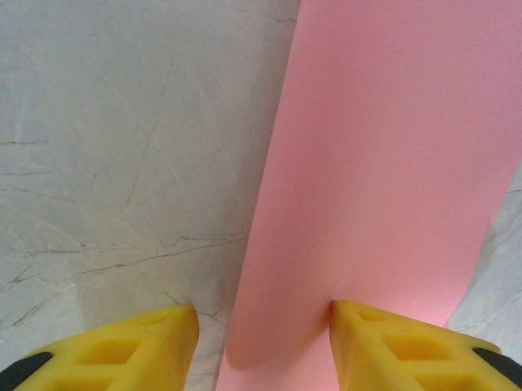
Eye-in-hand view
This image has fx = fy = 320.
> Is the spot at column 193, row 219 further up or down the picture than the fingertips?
Up.
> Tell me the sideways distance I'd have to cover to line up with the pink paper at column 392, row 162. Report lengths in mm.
Right 37 millimeters.
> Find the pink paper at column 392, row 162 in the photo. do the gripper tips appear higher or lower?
Lower.
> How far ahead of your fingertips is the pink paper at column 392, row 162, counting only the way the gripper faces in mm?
15 millimeters.
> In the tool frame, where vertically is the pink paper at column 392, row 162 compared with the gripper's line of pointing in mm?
Up 42 millimeters.
